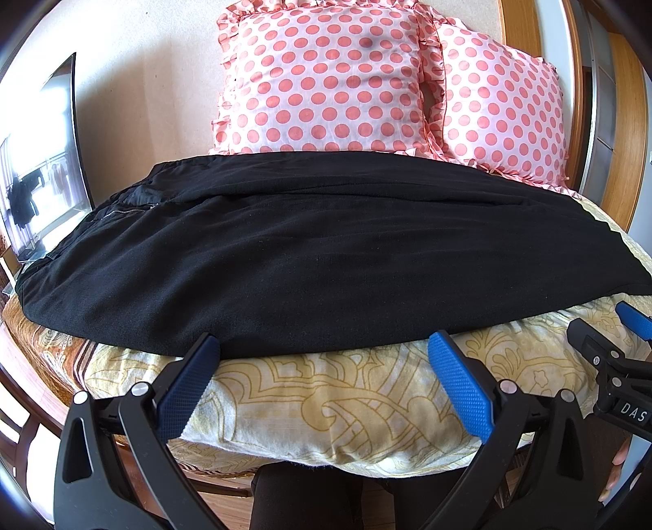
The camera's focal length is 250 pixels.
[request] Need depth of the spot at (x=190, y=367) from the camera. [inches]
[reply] 3 in
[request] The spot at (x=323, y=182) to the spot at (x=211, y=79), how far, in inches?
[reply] 21 in
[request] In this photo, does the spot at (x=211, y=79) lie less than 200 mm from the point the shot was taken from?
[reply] Nope
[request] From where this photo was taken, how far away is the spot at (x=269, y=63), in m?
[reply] 0.38 m
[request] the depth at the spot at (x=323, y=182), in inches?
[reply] 10 in
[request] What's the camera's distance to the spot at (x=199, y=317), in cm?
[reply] 12 cm
